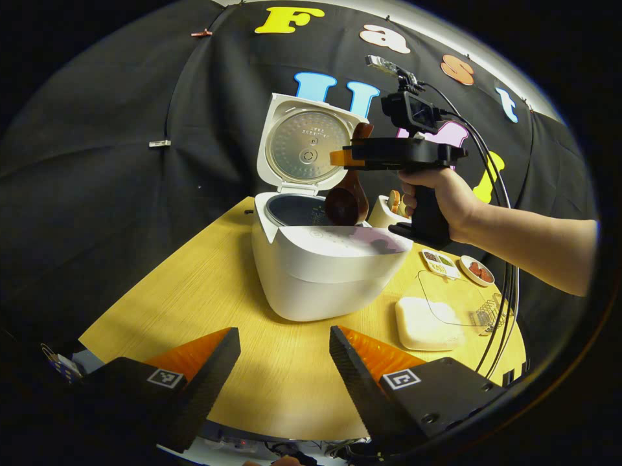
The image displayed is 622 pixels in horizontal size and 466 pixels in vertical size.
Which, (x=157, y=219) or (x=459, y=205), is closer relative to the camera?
(x=459, y=205)

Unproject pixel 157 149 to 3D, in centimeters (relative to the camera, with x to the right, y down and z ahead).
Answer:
(-59.4, -38.8, 59.2)

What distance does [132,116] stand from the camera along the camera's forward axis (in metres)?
0.40

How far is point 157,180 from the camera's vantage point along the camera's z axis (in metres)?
0.65

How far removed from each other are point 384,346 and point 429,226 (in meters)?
0.17

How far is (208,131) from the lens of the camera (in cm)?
66.5

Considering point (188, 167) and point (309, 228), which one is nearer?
point (309, 228)

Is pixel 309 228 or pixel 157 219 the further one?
pixel 157 219

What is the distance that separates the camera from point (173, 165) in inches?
26.71

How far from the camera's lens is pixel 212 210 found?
0.85 m

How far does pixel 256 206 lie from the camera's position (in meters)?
0.39

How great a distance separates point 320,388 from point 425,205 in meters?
0.31

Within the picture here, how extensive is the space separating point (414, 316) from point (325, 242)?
29.3cm

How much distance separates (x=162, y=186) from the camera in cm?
68.9

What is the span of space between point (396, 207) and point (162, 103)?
3.118 feet

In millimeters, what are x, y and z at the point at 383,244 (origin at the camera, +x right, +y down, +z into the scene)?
(106, 19, 286)

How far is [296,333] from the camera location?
309 mm

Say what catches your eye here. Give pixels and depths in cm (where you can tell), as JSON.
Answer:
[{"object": "open rice cooker", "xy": [320, 265], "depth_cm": 24.9}, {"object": "desk", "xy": [203, 285], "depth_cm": 34.6}, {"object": "wooden spoon", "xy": [346, 197]}]
